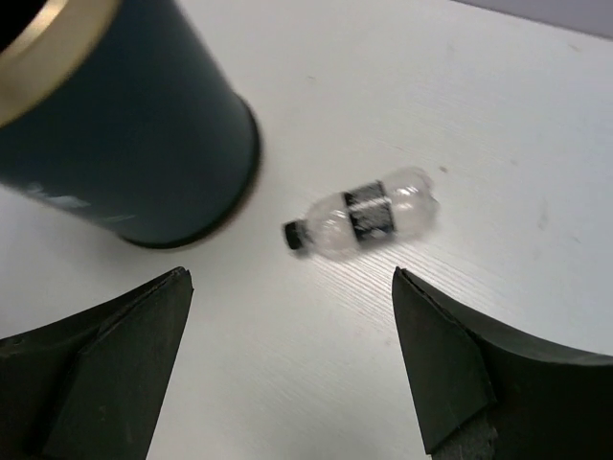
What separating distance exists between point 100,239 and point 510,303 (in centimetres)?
48.6

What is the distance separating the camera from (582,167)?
0.381m

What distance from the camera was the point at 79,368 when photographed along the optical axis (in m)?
0.078

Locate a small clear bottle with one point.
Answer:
[369, 215]

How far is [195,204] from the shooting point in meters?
0.389

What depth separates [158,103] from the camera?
282 millimetres

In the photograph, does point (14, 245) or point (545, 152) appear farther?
point (14, 245)

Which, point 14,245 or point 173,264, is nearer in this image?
point 173,264

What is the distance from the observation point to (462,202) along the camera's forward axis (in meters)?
0.398

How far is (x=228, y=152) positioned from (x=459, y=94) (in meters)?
0.274

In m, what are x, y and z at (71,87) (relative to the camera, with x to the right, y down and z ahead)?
(-0.141, -0.089, 0.222)

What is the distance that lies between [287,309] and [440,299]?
1.015 ft

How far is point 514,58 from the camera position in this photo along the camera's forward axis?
0.429 metres

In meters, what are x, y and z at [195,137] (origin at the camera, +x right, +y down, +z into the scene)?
(-0.099, -0.088, 0.335)

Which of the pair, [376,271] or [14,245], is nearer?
[376,271]

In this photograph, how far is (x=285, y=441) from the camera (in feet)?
1.213

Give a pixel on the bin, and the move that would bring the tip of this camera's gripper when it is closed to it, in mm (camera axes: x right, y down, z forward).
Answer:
[143,144], offset (-121, -88, 142)

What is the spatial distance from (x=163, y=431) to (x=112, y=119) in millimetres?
323

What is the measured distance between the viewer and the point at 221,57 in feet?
1.725
